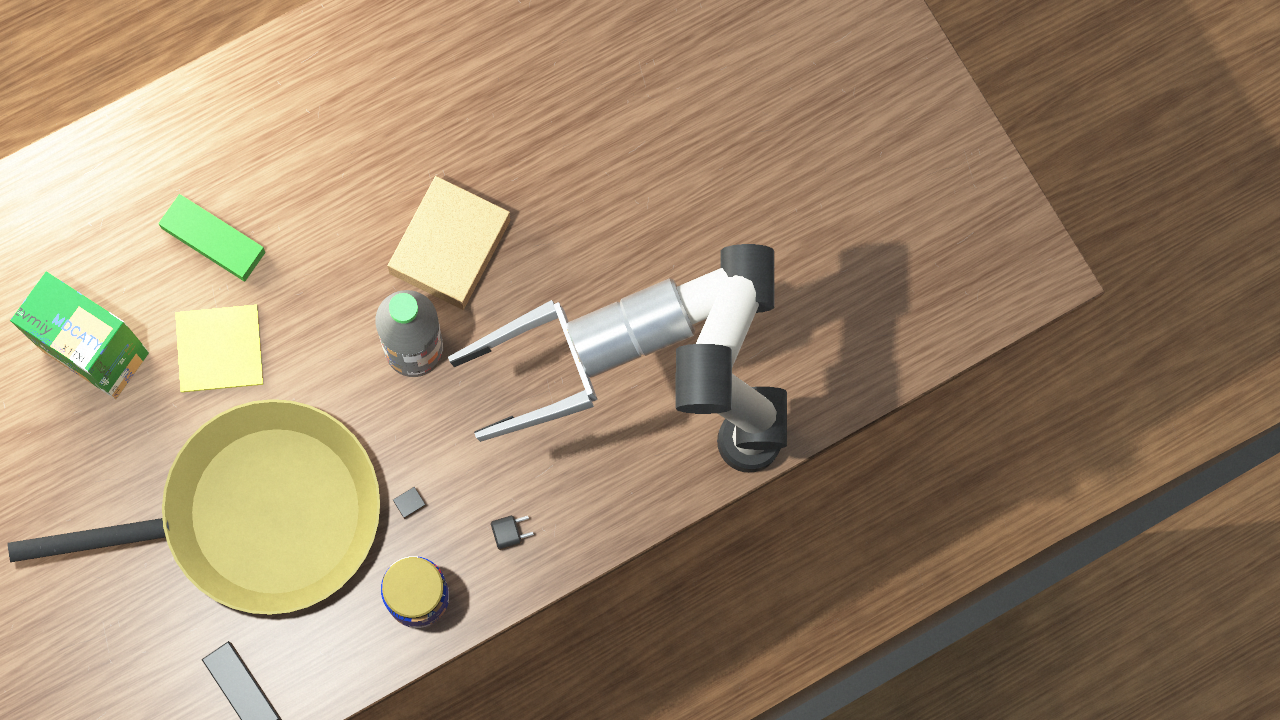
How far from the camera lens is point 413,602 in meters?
2.388

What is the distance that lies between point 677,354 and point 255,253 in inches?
23.85

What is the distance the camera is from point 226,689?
2.438m

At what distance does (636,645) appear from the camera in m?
3.309

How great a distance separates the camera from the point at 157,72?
11.334ft

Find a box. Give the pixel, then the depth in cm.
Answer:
(80,335), 237.5 cm

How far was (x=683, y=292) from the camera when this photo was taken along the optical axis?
2266 mm

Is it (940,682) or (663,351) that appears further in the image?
(940,682)

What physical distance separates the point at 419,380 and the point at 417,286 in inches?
4.29

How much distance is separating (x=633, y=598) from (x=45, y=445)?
1.078 m

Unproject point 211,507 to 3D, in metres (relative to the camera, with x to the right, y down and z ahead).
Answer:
(-0.482, 0.166, 2.502)

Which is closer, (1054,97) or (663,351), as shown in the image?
(663,351)

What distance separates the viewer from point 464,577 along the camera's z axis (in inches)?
98.53

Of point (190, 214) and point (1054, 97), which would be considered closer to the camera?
point (190, 214)

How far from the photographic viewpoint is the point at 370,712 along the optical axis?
3271 mm

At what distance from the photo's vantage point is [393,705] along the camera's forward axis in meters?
3.275

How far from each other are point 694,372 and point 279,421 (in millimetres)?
580

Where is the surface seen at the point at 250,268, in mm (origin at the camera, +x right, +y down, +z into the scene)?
(-446, -105, 2548)
